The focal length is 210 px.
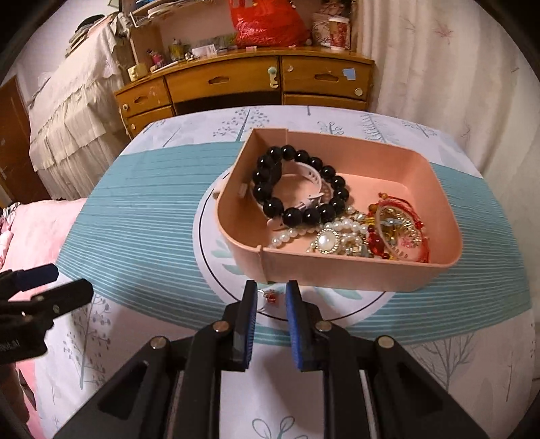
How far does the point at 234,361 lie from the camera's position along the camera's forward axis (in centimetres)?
6.3

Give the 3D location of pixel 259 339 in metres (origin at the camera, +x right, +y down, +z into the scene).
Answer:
(-0.007, 0.071, 0.123)

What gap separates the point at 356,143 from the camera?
17.0cm

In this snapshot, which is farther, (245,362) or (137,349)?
(137,349)

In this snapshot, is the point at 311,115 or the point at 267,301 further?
the point at 311,115

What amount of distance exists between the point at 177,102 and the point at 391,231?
38.12 inches

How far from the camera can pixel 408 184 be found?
0.602 ft

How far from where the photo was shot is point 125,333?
0.124 m

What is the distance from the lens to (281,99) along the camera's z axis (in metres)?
0.692

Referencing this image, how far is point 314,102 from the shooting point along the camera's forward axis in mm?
681

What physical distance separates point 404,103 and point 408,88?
4.9cm

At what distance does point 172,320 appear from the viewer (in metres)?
0.132

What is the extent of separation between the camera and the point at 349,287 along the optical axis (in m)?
0.133

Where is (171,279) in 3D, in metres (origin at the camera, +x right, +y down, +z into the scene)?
(-0.081, 0.039, 0.151)

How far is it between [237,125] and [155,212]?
18.4cm

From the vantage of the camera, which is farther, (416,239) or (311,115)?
(311,115)

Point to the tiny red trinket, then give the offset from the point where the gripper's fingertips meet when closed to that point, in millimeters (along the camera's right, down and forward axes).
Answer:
[270,297], offset (-1, 9, 10)

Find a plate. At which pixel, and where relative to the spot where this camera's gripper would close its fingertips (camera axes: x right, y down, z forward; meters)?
(209,242), offset (-0.053, -0.028, 0.039)

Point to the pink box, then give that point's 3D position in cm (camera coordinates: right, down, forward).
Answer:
[337,270], at (3.9, 2.2, 11.4)

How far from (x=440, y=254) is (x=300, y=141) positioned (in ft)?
0.530
